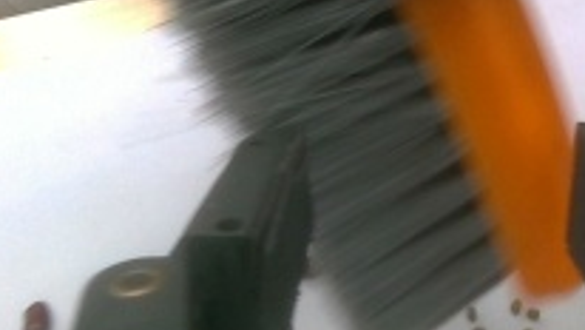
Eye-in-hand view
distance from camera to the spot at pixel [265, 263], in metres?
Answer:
0.075 m
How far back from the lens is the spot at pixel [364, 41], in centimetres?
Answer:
12.8 cm
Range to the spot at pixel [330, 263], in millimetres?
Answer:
141 mm
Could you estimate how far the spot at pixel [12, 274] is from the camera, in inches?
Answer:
9.7 in
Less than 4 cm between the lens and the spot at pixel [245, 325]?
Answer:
nope
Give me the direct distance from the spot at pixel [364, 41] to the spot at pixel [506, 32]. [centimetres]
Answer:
3.2 cm
